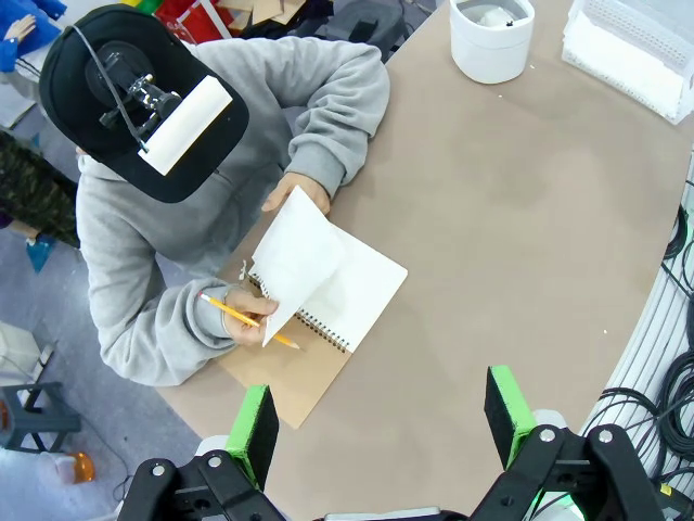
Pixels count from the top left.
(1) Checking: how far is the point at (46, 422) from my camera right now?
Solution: 53.1 inches
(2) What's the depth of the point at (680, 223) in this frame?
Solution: 22.8 inches
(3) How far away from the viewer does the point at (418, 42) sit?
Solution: 26.4 inches
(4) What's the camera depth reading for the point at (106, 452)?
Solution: 58.4 inches
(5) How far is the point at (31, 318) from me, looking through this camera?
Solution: 70.1 inches
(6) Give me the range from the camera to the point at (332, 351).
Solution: 21.6 inches
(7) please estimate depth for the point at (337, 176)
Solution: 22.7 inches
